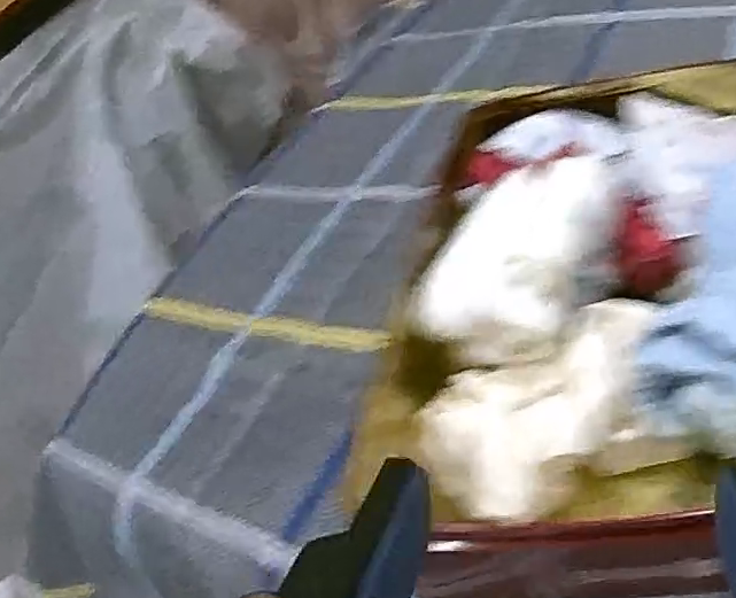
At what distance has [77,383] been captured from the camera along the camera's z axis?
81.4 centimetres

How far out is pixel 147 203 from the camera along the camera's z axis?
33.49 inches

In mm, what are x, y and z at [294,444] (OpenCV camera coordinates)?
(-33, 61, 297)

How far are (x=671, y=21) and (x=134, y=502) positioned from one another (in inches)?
17.80

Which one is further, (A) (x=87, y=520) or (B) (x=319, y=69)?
(B) (x=319, y=69)

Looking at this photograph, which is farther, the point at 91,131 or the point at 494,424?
the point at 91,131

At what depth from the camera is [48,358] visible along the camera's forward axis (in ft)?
2.59

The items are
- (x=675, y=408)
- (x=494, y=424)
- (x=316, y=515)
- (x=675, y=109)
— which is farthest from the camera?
(x=675, y=109)

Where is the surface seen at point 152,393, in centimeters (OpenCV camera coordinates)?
(-12.0, 5.0, 37.3)

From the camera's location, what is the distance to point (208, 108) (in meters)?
0.94

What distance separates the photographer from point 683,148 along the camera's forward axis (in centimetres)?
27.4

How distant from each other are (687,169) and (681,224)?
0.097ft

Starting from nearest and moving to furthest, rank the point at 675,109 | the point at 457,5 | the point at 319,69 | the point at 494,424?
the point at 494,424 < the point at 675,109 < the point at 457,5 < the point at 319,69

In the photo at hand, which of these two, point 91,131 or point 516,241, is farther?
point 91,131

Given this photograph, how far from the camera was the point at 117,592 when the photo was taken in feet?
1.12

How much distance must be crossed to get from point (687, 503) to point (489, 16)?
47.8 centimetres

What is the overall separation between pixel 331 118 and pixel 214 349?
9.15 inches

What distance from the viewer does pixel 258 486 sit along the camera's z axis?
0.29m

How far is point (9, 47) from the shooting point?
73.2 centimetres

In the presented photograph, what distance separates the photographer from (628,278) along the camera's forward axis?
0.26 metres

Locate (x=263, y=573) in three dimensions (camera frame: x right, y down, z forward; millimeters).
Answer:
(-45, 103, 256)

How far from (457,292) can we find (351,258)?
14.3cm

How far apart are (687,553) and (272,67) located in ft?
2.83
